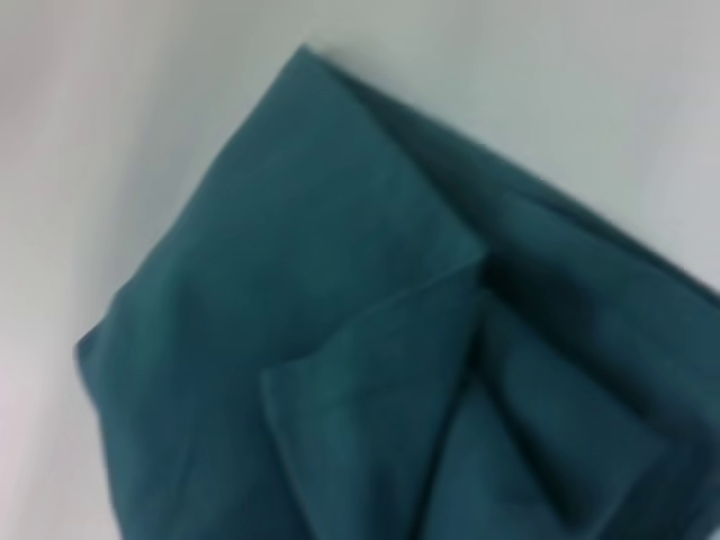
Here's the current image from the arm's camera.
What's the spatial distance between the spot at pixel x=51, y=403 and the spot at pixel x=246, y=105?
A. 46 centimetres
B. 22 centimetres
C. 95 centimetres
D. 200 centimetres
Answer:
B.
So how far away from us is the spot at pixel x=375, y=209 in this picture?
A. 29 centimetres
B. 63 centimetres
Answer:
A.
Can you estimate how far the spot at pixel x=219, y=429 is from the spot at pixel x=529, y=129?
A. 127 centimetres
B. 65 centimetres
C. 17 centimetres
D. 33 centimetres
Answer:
C.
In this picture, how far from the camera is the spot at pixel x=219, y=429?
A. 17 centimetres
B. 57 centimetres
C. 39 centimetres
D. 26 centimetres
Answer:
D.
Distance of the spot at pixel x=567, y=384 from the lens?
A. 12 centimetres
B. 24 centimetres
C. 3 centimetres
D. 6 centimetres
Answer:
B.
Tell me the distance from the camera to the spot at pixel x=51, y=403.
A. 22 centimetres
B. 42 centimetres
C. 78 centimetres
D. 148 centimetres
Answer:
B.
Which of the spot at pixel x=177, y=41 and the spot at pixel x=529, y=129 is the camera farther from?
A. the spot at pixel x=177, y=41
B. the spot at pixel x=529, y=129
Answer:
A.
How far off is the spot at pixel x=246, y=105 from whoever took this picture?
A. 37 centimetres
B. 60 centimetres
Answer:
A.
